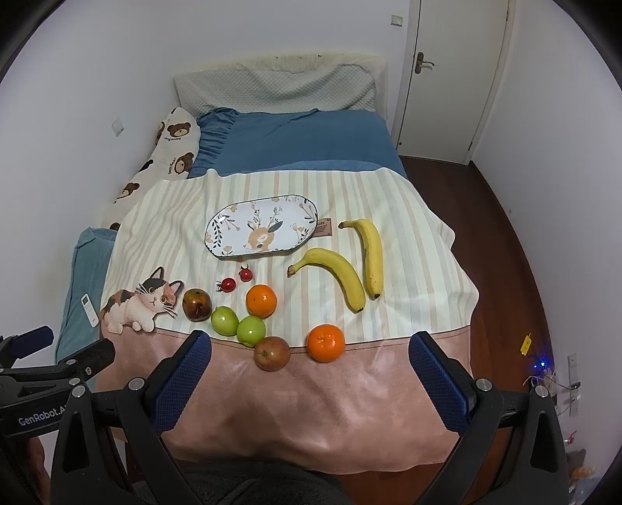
In a horizontally flipped copy of this photo, which side of the orange @ (325, 340) would the small cherry tomato @ (228, 284) be on: left or right? Answer: Right.
Because of the striped cloth @ (428, 293), which side of the frame is the safe lane, right or left? Answer: Left.
Which side, left or right, should the arm veer to avoid clipping the striped cloth @ (428, 293)? Answer: Left.
After setting the jaws for the oval floral plate @ (277, 223) and then reaching for the orange @ (325, 340), is the jaw gap too narrow or too wide? Answer: Too wide.
With the camera looking straight north, which compass direction, west or east, leads from the small cherry tomato @ (228, 284) toward the orange @ (325, 340)? Answer: East.
